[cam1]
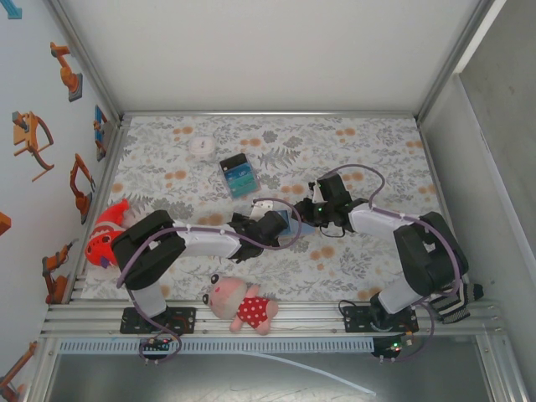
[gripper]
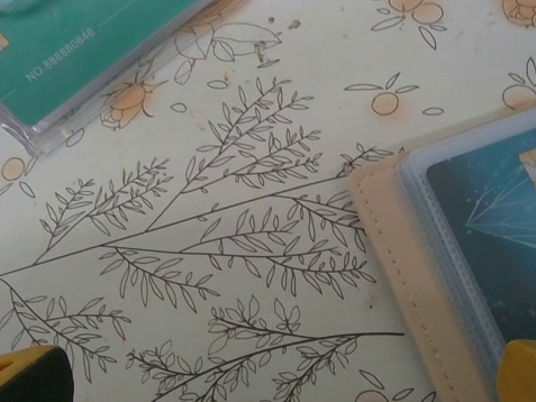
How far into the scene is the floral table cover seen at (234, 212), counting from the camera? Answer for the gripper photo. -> 13.8 centimetres
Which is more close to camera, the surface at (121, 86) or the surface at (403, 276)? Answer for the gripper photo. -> the surface at (403, 276)
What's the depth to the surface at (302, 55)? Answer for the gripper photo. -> 15.1 centimetres
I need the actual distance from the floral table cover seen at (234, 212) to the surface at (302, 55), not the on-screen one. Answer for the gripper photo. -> 6.0 centimetres
